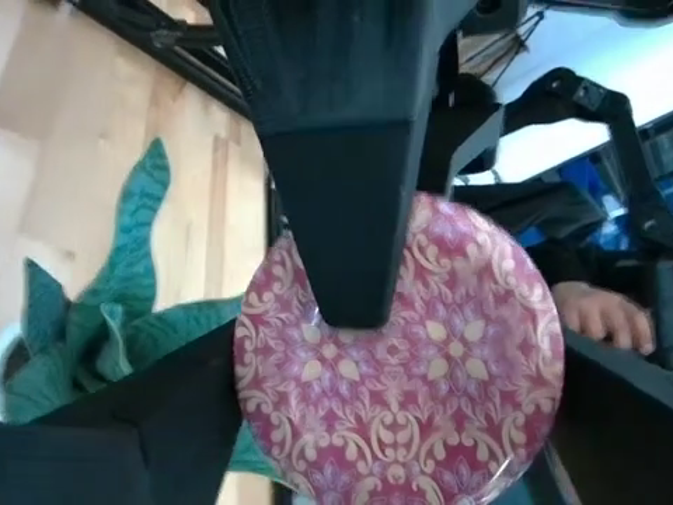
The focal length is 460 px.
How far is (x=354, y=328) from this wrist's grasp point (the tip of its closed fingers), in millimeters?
28

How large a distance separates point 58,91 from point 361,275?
1.702 ft

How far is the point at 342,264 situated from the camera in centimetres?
7.8

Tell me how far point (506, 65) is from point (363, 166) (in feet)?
13.587

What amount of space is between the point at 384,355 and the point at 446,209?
2.9cm

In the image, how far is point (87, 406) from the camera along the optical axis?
0.207 feet

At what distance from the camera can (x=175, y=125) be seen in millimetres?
582

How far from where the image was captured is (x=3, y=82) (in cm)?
43.0

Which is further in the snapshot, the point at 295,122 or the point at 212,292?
the point at 212,292

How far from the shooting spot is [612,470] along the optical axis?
7.4 cm

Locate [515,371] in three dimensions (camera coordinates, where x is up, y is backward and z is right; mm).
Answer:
(-21, -81, 32)

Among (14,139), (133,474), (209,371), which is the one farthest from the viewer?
(14,139)

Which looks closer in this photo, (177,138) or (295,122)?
(295,122)

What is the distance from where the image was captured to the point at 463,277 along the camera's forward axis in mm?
82

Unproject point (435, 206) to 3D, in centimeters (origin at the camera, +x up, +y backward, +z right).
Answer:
(0.9, -8.5, 1.9)

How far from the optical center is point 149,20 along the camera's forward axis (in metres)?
0.575

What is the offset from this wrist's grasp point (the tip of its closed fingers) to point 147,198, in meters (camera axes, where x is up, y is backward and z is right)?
(0.049, -0.132, -0.112)

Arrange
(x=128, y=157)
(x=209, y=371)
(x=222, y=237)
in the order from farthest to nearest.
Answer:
(x=222, y=237) > (x=128, y=157) > (x=209, y=371)

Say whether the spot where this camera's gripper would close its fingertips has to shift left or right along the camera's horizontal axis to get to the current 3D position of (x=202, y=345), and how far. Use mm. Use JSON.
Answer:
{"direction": "left", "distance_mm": 38}

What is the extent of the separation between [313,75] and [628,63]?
13.273 feet

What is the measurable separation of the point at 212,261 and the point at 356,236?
492 mm

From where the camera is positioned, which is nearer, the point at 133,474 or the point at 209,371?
the point at 133,474

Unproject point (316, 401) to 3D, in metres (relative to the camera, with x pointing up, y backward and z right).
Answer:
(-0.027, -0.082, -0.004)

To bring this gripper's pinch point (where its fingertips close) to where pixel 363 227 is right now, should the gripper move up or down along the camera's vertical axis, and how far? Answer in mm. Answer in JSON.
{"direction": "up", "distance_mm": 24}

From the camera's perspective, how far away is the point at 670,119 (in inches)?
125.55

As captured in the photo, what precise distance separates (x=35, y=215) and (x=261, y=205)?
295 mm

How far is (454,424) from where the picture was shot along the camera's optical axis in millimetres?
81
